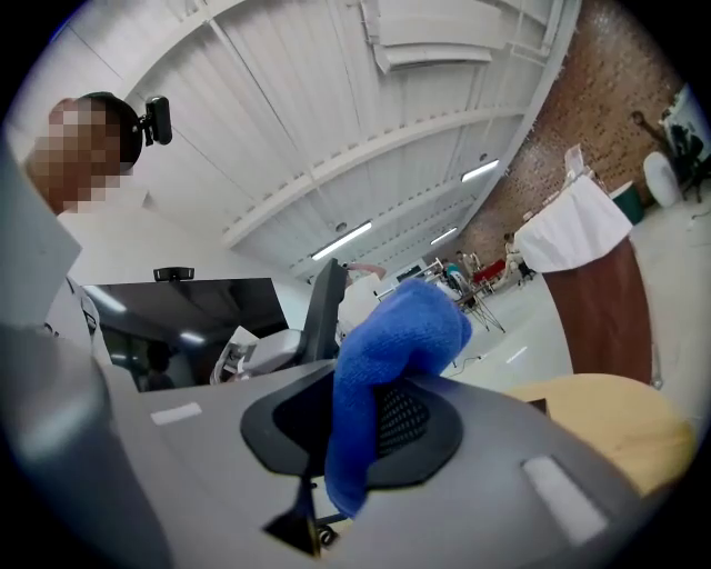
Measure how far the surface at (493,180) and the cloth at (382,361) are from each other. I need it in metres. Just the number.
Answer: 5.55
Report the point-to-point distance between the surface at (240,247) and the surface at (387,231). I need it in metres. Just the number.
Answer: 3.19
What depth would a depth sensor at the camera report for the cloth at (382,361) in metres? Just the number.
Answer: 0.08
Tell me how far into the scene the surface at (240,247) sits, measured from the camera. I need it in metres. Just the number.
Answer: 2.23
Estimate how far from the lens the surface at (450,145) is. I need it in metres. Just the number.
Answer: 2.26
